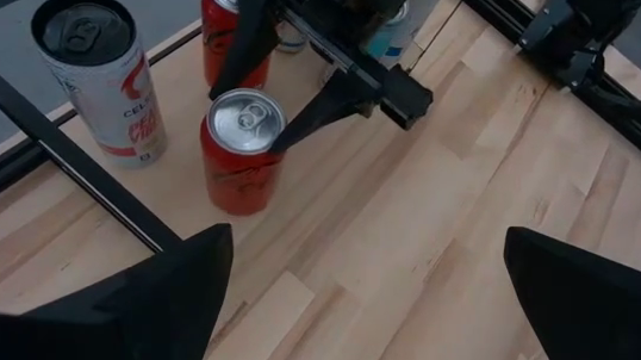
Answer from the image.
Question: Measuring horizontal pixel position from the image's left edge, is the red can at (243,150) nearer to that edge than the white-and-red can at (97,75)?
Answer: No

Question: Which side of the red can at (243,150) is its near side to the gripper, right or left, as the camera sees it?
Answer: Right

